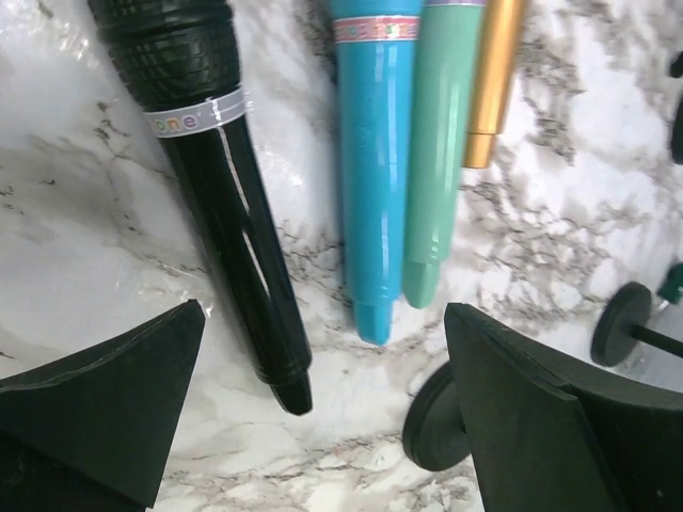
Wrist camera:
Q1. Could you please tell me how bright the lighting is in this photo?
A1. Bright, with some glare.

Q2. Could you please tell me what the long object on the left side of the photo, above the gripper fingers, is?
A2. It looks like a black toy microphone with a silvery band.

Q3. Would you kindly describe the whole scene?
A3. Several toy-like microphones in different colours lie on a white and grey marble-patterned surface, with part of a gold cylindrical object beside them. Two dark gripper fingers reach in from the bottom corners. Some black round discs, at least one with a rod attached, are visible towards the right.

Q4. how far away is the black microphone @ (220, 180) from the camera in this shot
I need it in centimetres.
A4. Its depth is about 16.3 cm.

